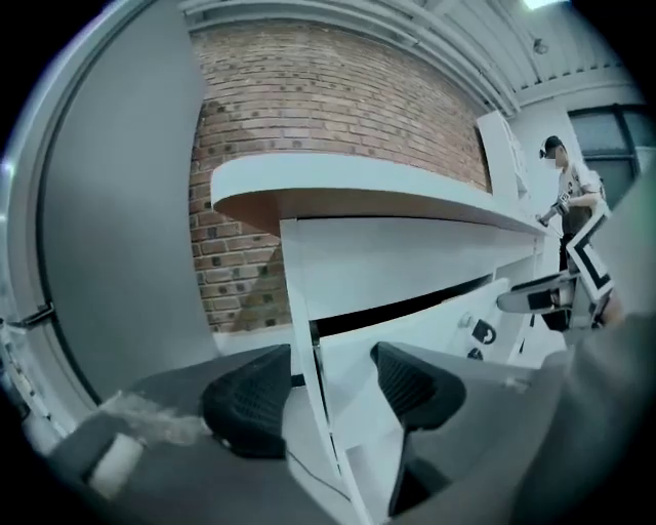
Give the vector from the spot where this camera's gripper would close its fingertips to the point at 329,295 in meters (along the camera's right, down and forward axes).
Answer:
(-0.010, -0.031, 0.003)

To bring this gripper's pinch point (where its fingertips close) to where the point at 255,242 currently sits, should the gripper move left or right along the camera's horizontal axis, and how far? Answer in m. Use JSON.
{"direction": "left", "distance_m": 0.313}

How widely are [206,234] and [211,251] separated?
0.241 feet

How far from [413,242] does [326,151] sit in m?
0.68

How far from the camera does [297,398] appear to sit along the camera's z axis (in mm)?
596

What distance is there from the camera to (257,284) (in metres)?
0.60

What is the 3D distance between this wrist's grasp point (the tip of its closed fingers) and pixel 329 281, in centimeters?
4.3

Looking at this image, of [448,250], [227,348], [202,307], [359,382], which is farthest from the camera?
[227,348]

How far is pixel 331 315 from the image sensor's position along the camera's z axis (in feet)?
0.38

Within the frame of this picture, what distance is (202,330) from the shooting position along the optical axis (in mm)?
447

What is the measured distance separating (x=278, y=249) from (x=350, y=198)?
593mm

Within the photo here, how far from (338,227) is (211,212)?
2.142 ft

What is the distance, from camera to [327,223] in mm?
104

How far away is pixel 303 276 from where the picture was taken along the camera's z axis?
106 millimetres

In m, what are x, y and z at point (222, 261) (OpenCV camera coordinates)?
(-0.440, -0.014, 0.546)

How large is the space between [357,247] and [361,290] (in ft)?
0.11

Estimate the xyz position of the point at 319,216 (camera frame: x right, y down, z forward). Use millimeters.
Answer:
(-9, -33, 101)

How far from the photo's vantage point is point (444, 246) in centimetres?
13.8

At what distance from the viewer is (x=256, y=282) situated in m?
0.60

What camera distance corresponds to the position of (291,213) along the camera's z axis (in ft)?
0.27

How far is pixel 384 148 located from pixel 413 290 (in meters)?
0.85

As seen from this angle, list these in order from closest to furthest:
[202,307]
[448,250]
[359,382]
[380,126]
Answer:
[359,382] < [448,250] < [202,307] < [380,126]

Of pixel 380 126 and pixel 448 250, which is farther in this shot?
pixel 380 126

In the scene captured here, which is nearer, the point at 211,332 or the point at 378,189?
the point at 378,189

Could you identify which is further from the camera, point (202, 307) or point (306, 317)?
point (202, 307)

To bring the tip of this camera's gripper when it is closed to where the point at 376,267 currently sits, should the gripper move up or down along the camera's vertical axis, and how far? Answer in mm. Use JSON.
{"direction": "up", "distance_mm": 52}

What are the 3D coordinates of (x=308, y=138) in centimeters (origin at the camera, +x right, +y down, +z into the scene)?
(-10.7, -55.6, 56.2)
